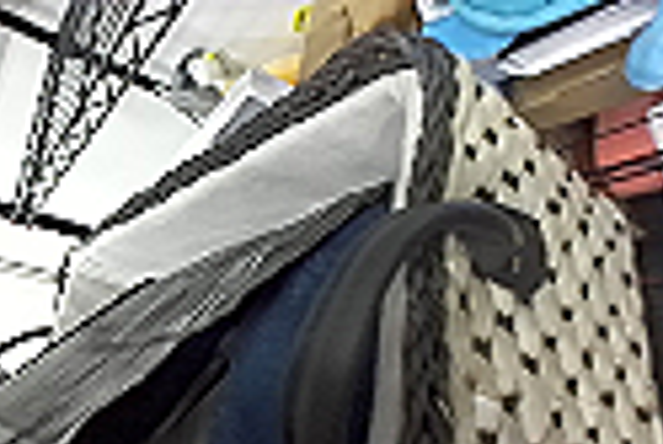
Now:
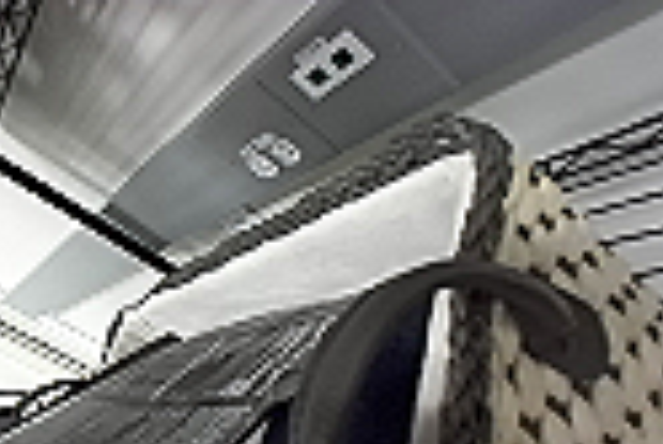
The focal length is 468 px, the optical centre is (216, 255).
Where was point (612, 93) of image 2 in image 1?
out of view
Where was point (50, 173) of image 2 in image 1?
out of view
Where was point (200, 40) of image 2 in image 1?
out of view
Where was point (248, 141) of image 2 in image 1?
out of view
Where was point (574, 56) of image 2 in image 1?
out of view
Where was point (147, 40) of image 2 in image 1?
out of view
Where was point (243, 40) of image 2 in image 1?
out of view
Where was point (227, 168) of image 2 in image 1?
out of view
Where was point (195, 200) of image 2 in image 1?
out of view
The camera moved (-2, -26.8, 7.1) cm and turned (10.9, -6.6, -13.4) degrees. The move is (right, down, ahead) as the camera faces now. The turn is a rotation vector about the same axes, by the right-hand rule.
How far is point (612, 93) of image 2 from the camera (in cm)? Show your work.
Match in image 1: out of view, so can't triangulate
Depth ≈ 37.5 cm
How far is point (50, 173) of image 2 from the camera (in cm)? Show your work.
Match in image 1: out of view, so can't triangulate
Depth ≈ 81.5 cm
